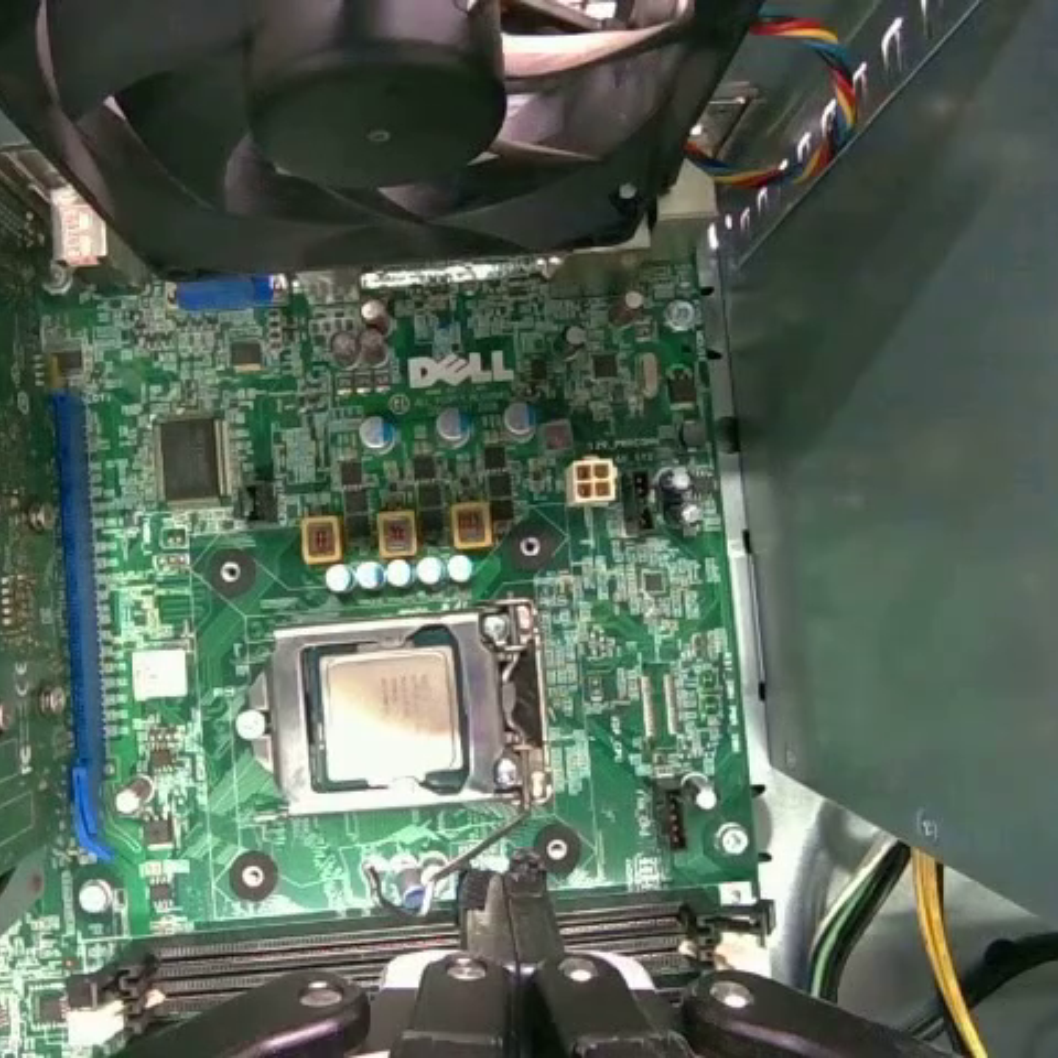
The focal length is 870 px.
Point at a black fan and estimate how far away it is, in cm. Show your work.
Pixel: (256, 133)
Edges: (36, 136), (686, 136)
Apparent span = 686 - 36 = 650 px
Real span ~ 9.5 cm
Distance = focal length * real span / apparent span = 870 * 9.5 / 650 = 12.7 cm
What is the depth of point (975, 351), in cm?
12.7
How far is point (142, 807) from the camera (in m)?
0.214
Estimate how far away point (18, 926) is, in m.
0.212
